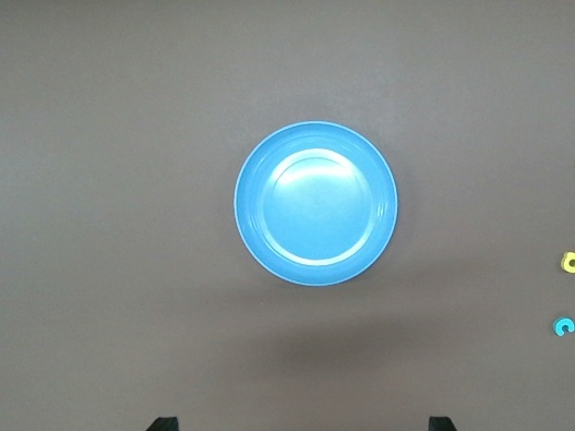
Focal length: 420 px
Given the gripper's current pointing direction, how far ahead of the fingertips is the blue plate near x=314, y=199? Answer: About 376 mm, forward only.
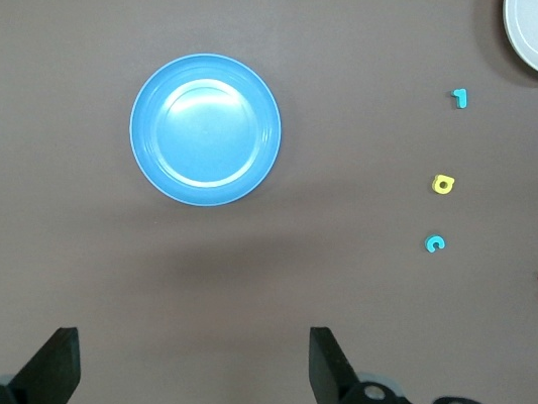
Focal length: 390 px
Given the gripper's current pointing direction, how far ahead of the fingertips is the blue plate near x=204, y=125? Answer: About 376 mm, forward only.
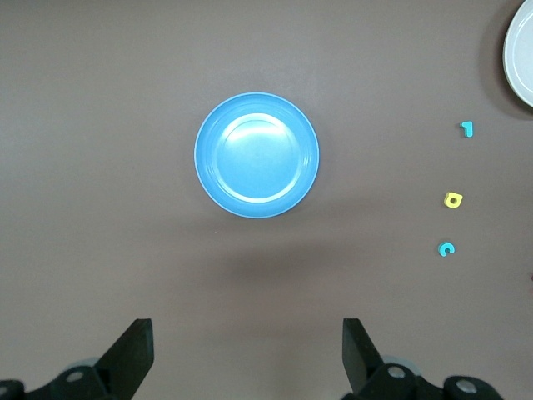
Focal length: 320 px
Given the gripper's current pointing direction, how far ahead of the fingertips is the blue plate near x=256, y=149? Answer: About 375 mm, forward only.
